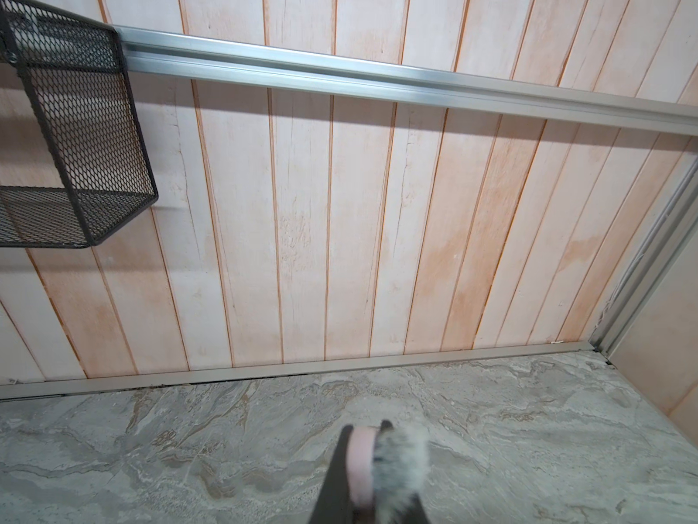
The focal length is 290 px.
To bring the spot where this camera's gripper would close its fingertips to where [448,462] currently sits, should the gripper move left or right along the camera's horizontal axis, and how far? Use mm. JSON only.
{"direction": "right", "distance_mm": 116}

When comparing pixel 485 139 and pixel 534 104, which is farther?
pixel 485 139

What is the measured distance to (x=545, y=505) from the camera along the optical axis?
311mm

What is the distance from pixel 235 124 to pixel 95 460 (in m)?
0.379

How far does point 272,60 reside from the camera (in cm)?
27.0

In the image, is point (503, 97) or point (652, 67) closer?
point (503, 97)

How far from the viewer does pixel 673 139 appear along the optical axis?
384 millimetres

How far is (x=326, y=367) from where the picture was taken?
459 millimetres

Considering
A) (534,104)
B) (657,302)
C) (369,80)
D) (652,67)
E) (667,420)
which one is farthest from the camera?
(657,302)

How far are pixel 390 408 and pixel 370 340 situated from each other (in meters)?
0.105

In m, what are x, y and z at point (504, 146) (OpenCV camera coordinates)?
(0.199, -0.137, 0.362)

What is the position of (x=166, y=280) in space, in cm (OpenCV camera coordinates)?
(-23.4, 2.3, 39.6)

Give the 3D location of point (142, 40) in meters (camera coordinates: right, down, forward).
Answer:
(-0.167, -0.169, 0.254)

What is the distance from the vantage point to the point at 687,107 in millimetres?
331

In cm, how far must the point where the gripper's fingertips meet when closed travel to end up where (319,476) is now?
29.6

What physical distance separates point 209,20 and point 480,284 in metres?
0.448

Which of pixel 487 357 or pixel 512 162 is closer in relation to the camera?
pixel 512 162

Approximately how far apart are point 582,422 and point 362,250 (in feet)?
1.279

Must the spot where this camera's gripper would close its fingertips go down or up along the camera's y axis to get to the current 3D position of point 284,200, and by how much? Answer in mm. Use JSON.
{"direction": "up", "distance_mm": 122}

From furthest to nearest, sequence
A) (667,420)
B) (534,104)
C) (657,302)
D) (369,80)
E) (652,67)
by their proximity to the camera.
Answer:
(657,302) → (667,420) → (652,67) → (534,104) → (369,80)

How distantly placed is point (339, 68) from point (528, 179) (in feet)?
0.924

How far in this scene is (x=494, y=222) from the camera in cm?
40.7

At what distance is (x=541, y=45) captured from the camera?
0.315 meters

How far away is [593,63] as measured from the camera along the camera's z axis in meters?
0.328

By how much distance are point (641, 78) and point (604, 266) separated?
0.266 meters

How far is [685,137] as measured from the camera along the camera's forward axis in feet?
1.261

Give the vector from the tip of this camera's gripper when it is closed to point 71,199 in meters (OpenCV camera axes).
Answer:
(-0.182, -0.089, 0.105)
